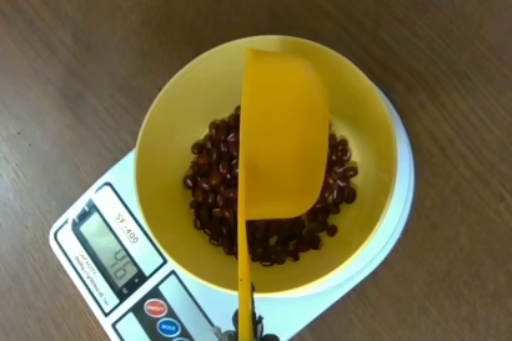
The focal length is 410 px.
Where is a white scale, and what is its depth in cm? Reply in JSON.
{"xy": [157, 311], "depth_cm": 24.6}
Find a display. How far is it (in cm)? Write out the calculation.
Pixel: (116, 261)
Edge pixels: (89, 217), (127, 280)
Size in the image = √((127 − 89)² + (280 − 217)²) = 74 px
Physical size ≈ 4.9 cm
Depth = focal length × physical size / size in the image = 410 × 4.9 / 74 = 27.1 cm
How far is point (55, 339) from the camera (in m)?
0.28
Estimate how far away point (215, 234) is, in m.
0.22
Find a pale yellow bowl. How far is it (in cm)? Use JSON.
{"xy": [197, 99], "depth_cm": 21.1}
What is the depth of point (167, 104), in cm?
20.1
